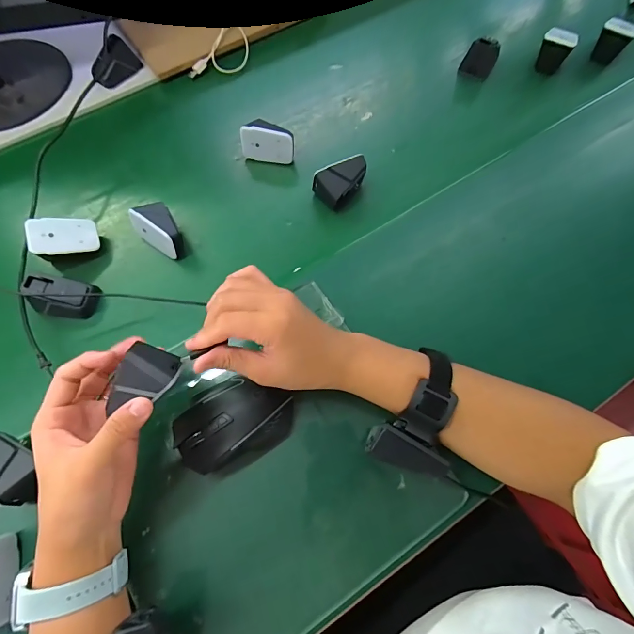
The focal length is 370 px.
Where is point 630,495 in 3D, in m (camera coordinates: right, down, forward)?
(0.214, 0.122, 0.251)

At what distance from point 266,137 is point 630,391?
90.7 centimetres

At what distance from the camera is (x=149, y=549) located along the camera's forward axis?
0.337 meters

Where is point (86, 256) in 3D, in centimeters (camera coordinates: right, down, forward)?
(-27.9, -7.3, 44.5)

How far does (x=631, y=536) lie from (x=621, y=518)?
11 millimetres

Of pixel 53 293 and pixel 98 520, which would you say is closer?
pixel 98 520

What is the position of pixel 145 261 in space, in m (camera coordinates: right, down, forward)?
(-0.211, -0.069, 0.452)

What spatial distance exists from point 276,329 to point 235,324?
3.2 centimetres

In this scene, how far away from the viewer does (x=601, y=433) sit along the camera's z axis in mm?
304

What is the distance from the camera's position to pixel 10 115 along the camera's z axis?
0.513m

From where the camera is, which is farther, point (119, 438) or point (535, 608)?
point (535, 608)

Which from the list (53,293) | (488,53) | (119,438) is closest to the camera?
(119,438)

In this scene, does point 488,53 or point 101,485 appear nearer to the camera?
point 101,485

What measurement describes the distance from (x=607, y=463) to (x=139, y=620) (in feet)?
1.189

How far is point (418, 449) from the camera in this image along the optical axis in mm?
321

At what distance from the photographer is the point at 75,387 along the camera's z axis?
298 millimetres

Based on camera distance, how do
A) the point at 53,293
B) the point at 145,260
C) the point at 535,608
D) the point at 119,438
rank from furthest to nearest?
the point at 145,260, the point at 53,293, the point at 535,608, the point at 119,438

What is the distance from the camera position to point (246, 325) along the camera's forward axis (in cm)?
27.9

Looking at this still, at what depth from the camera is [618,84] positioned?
22.25 inches

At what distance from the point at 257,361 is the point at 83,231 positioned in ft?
0.971

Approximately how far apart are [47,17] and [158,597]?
0.685 metres

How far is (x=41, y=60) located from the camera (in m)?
0.552

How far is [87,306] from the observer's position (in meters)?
0.409
